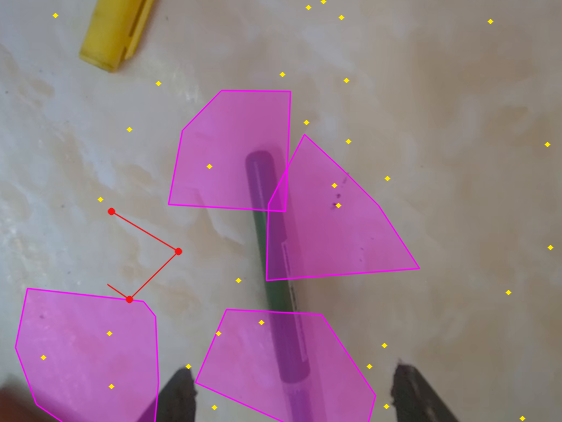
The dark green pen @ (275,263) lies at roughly 0.134 metres from the camera.
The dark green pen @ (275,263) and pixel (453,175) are 0.081 metres apart.
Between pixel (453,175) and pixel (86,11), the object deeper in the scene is pixel (453,175).
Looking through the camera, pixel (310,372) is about 0.150 metres away.
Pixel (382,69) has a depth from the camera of 0.135 metres.
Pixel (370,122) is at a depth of 0.138 metres.
